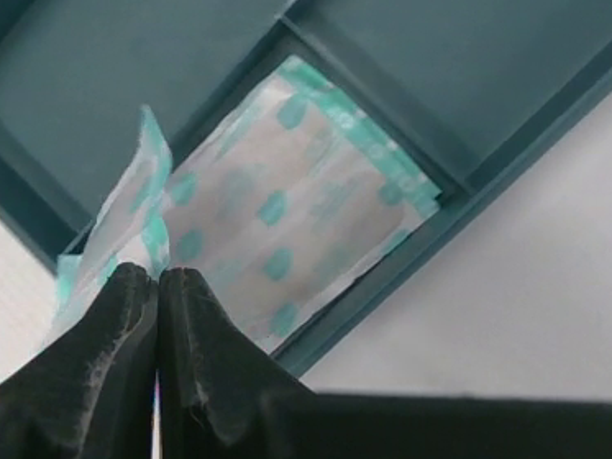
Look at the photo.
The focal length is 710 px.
Question: Q: distance between pixel 527,30 and pixel 348,154 in cm? A rough figure will do. Leave out the unit.
Answer: 6

Question: Depth to pixel 534,22, please. In cm, please. A rough figure will do. Leave out the unit.
Answer: 22

Question: Is pixel 527,30 nearer the camera than pixel 232,369, or is it the reverse?
Answer: pixel 232,369

Question: How far away from the viewer does pixel 178,94 sit in cm? A rough figure will do. Leave out the unit.
Answer: 23

Question: Measure the straight-line distance from pixel 178,94 to pixel 534,22. In cm, please. A rough figure will do. Leave out the unit.
Answer: 11

Question: what is distance between pixel 133,79 and pixel 473,90
In cm, please. A rough figure will do. Leave out the unit.
Answer: 11

